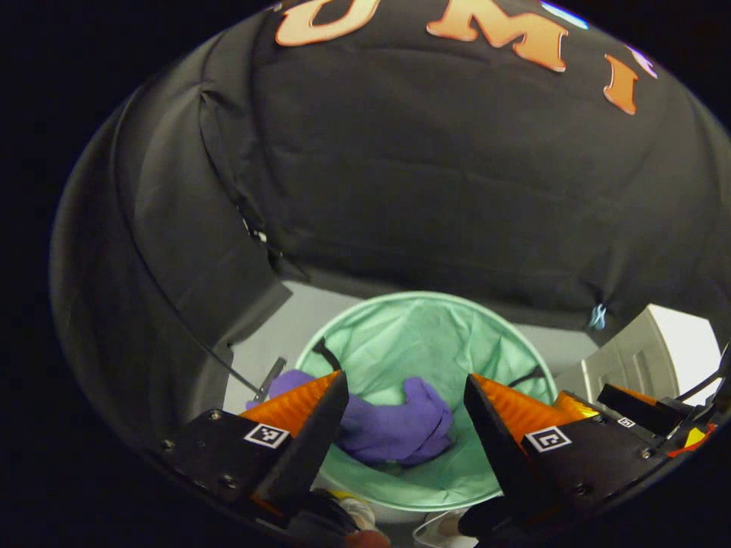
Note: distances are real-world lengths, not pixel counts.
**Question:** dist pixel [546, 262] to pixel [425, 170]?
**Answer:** 504 millimetres

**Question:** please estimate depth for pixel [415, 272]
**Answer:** 810 millimetres

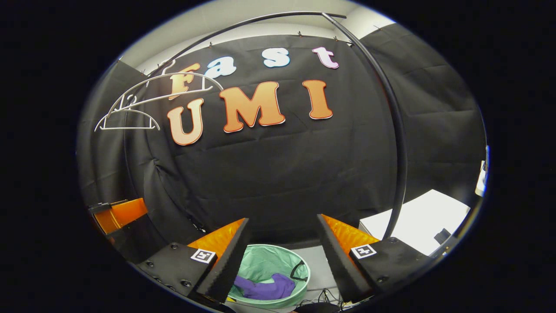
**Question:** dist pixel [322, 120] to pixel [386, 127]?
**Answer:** 581 millimetres

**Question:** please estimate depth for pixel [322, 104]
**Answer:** 819 millimetres

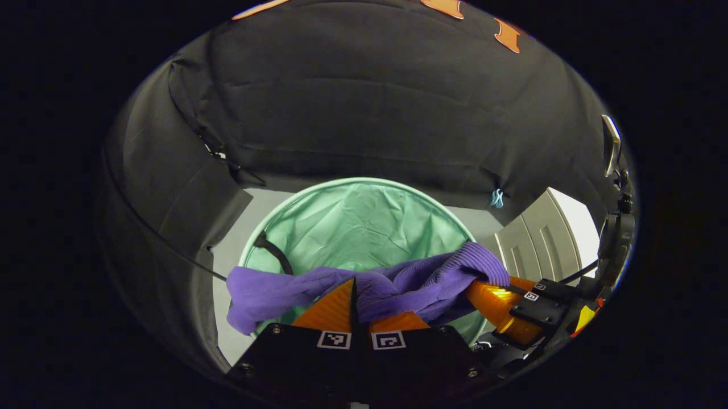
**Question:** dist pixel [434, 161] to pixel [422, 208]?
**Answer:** 444 millimetres

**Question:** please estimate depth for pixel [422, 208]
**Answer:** 344 millimetres

